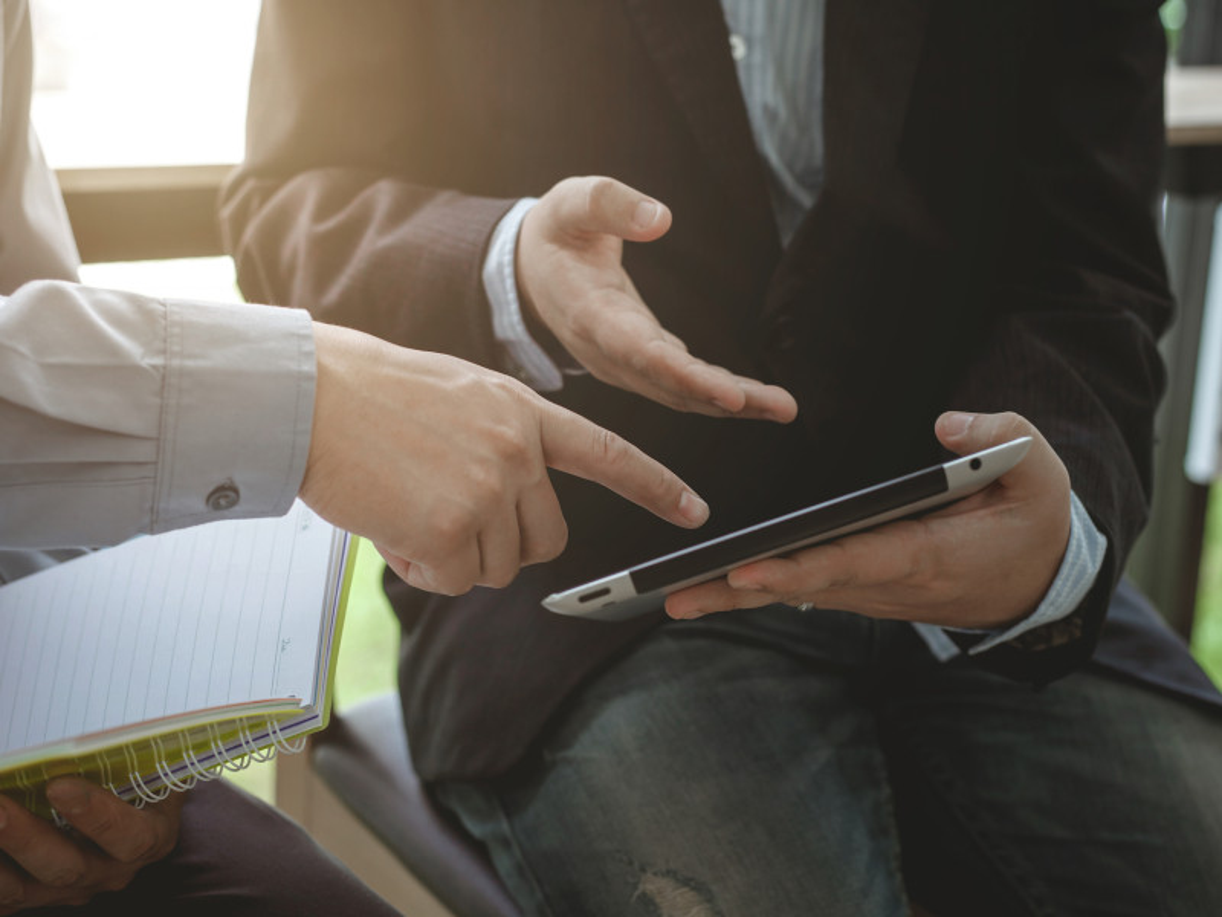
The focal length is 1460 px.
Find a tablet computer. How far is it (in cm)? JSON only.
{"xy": [787, 537], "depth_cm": 52.7}
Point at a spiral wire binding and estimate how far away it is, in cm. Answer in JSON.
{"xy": [164, 766], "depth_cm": 51.7}
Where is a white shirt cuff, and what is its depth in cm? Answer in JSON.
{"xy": [232, 413], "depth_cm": 51.0}
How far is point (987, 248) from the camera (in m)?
0.778
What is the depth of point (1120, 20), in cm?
77.8
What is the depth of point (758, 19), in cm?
77.2
